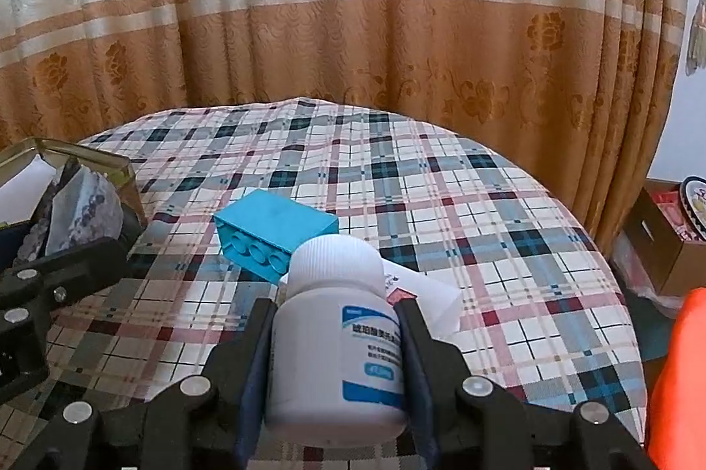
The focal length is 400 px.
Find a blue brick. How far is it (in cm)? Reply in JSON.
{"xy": [276, 236], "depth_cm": 20.6}
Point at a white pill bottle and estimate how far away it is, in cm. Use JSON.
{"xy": [338, 344], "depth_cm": 8.8}
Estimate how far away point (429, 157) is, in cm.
32.4
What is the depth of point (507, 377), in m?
0.146
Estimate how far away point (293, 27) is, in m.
0.569
